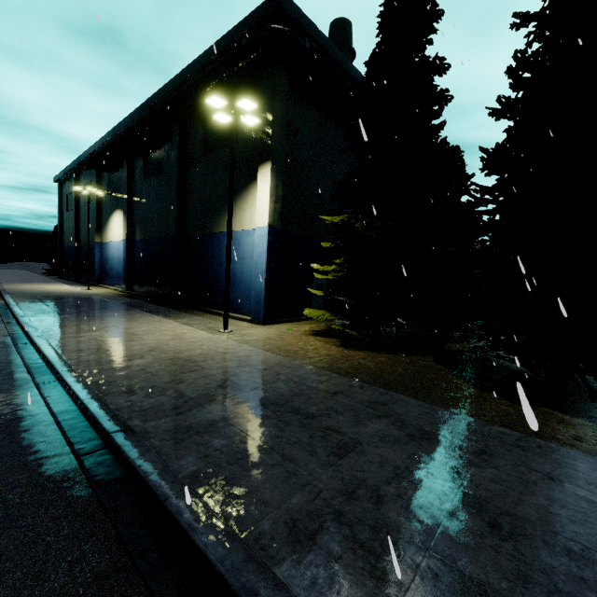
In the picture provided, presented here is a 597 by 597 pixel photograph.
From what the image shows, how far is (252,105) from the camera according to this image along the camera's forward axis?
12.6 m

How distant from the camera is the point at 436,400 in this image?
7.18 m

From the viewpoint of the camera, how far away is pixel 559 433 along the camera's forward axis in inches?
233

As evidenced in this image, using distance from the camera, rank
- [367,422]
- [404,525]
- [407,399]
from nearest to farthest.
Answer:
1. [404,525]
2. [367,422]
3. [407,399]

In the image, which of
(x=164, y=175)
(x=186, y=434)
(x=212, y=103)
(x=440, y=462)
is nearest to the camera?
(x=440, y=462)

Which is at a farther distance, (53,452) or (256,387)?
(256,387)

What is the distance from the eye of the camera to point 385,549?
2977 millimetres

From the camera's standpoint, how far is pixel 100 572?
2.86m

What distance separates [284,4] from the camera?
46.1 feet

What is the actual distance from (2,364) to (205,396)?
21.3ft

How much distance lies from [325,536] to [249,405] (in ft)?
10.5

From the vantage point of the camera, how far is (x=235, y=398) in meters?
6.28

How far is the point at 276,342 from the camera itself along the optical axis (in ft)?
39.8

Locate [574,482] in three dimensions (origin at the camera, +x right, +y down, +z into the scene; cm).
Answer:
(387, 258, 419)

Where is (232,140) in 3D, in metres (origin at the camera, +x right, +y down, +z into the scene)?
(-2.89, -6.94, 13.10)

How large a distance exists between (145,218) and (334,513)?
2891 centimetres

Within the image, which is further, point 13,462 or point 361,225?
point 361,225

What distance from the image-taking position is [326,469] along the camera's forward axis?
4156 mm

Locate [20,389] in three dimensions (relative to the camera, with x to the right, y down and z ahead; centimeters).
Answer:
(-626, 205, 671)

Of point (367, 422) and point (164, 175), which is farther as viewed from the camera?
point (164, 175)

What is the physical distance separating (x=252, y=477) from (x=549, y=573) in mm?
3193

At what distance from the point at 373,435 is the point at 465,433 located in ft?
5.69

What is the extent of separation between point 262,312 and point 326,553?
13234 mm
